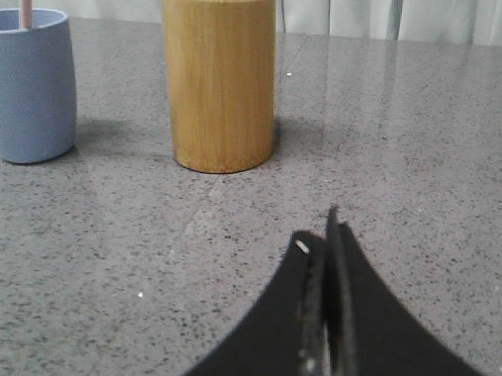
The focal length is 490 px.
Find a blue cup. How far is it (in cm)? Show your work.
Pixel: (38, 93)
Endpoints: (38, 9), (38, 161)
Span in pixels = 161 - 9 = 152 px
Physical span: about 11.8 cm
Depth = focal length * physical span / span in pixels = 490 * 11.8 / 152 = 38.0 cm
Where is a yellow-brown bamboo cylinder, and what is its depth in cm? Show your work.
Pixel: (219, 24)
Endpoints: (167, 77), (273, 77)
Span in pixels = 273 - 167 = 106 px
Physical span: about 7.6 cm
Depth = focal length * physical span / span in pixels = 490 * 7.6 / 106 = 35.1 cm
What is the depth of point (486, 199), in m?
0.350
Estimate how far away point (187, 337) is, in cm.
23.1
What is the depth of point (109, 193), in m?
0.342
